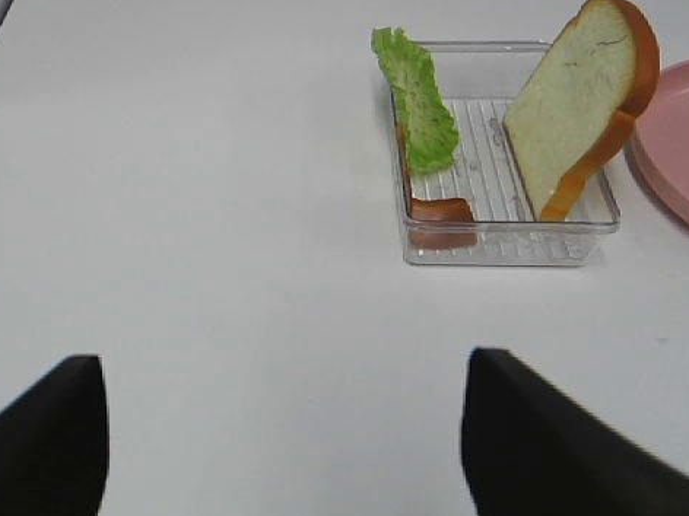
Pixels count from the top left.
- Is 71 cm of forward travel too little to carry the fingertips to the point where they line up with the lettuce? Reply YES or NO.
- NO
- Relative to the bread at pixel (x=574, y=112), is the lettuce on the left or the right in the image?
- left
